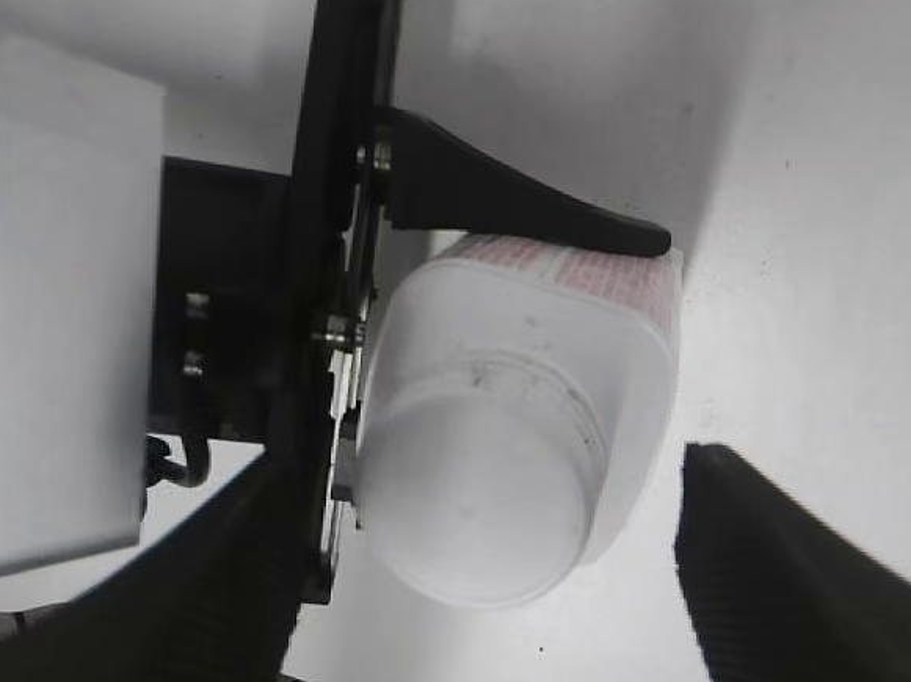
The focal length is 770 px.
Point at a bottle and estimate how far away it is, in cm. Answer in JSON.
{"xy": [519, 386], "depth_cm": 11.6}
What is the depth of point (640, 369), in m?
0.131
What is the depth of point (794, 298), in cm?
21.7
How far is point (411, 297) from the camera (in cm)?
13.8
